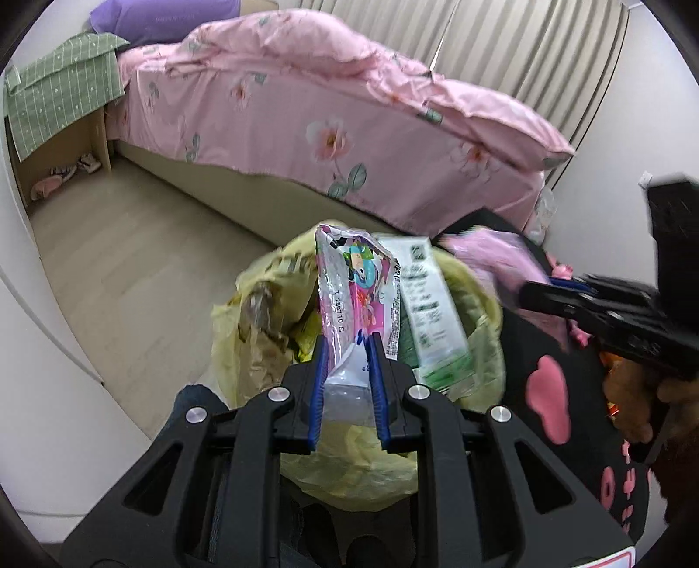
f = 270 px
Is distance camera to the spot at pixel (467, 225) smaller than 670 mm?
yes

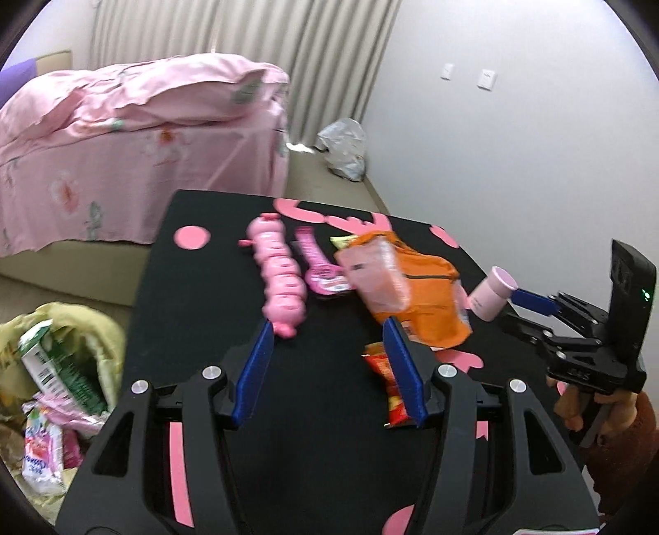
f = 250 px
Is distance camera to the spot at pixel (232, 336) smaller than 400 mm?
yes

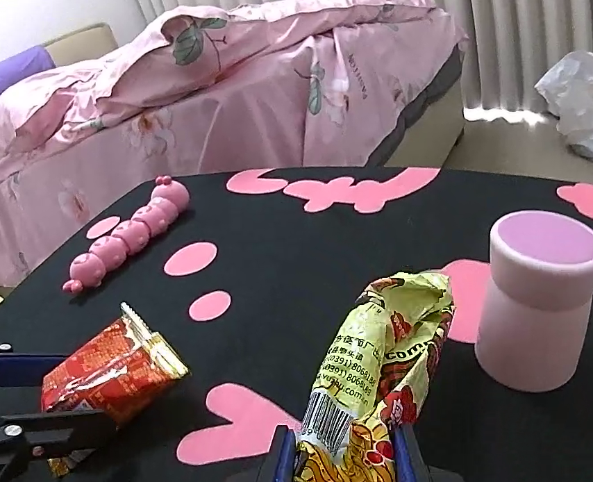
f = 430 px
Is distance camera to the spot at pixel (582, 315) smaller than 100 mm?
no

